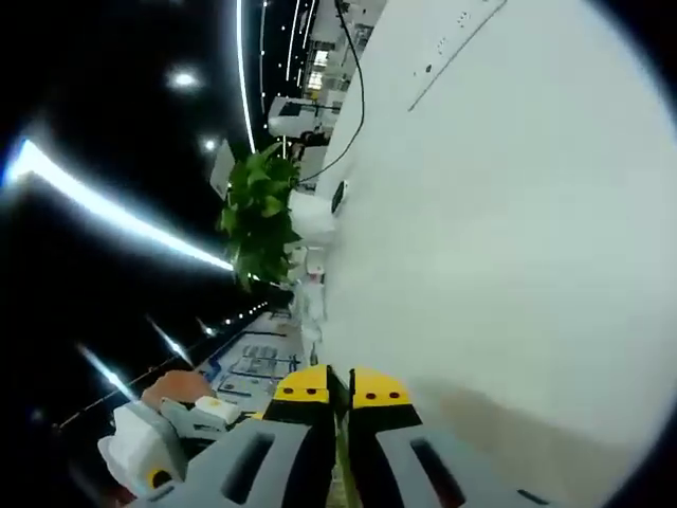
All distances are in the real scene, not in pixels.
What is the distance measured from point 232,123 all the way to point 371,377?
5038 mm

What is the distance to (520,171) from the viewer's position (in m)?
0.09

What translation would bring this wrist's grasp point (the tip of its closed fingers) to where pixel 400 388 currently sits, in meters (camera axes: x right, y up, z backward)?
(0.009, 0.001, 0.044)

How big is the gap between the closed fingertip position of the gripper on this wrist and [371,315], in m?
0.15

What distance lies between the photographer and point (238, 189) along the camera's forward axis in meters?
0.43

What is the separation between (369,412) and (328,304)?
21.05 inches

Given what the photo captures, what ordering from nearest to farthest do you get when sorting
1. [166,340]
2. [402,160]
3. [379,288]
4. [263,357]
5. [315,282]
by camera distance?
[402,160]
[379,288]
[315,282]
[166,340]
[263,357]

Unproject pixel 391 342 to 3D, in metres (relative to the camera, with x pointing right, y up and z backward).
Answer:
(0.040, -0.082, -0.214)

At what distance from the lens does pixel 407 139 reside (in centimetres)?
21.8

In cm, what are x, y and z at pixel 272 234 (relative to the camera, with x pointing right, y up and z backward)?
(-18.7, 6.2, -49.9)

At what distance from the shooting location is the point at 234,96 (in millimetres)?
3060

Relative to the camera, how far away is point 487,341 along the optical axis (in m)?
0.10

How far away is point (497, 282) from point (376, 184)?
0.25m

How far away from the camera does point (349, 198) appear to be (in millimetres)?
476

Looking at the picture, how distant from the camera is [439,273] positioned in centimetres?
15.4

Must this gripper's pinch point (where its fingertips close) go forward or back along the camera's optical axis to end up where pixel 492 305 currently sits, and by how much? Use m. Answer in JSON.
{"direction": "back", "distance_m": 0.026}

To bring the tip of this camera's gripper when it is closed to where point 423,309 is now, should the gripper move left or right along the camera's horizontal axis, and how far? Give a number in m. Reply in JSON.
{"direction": "right", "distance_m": 0.045}

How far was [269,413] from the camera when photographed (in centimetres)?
6.1

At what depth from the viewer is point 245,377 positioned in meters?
3.12

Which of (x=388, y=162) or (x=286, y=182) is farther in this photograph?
(x=286, y=182)

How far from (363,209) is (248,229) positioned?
0.28 m

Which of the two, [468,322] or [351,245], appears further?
[351,245]

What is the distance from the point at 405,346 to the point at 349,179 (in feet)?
1.37

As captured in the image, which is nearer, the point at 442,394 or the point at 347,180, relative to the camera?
the point at 442,394

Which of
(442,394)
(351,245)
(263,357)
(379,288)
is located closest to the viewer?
(442,394)

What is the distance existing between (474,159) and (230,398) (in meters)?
3.67

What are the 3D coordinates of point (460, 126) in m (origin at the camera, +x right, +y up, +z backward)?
(0.081, 0.100, -0.131)
